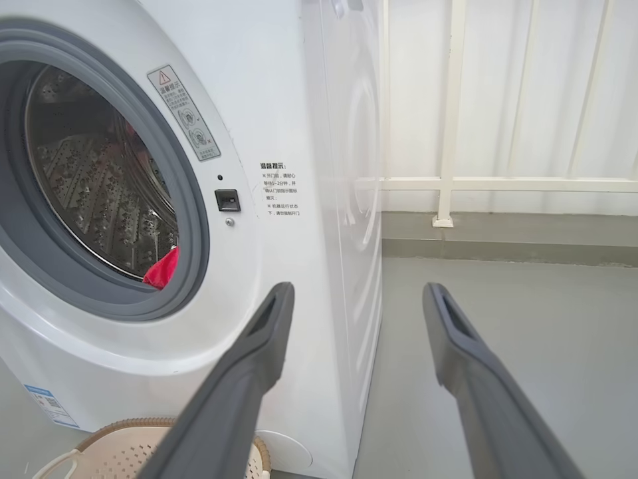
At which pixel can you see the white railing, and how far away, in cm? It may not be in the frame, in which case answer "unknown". (x=448, y=179), 113 cm
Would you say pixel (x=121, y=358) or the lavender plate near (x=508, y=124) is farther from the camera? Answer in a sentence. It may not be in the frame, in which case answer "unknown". unknown
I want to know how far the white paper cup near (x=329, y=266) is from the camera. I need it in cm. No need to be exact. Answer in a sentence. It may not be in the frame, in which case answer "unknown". unknown
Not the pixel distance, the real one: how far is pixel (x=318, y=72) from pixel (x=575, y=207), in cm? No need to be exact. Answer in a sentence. As the crow flies, pixel (x=318, y=72) to pixel (x=575, y=207) is 130 cm.
